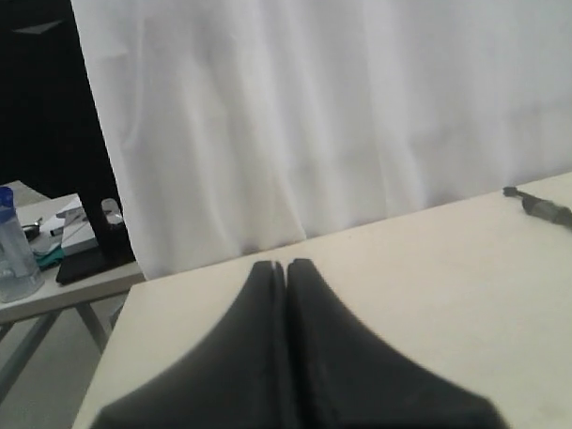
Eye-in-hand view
**Question:** Which one is closer up, the spot at pixel column 388, row 339 or the spot at pixel column 441, row 13? Answer in JSON.
**Answer:** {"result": "spot at pixel column 388, row 339"}

**Question:** Depth reading at the spot at pixel column 23, row 52 in millimeters? Answer in JSON.
**Answer:** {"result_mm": 671}

**Question:** Say the depth of the spot at pixel column 442, row 336. [millimeters] Answer in JSON.
**Answer:** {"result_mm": 451}

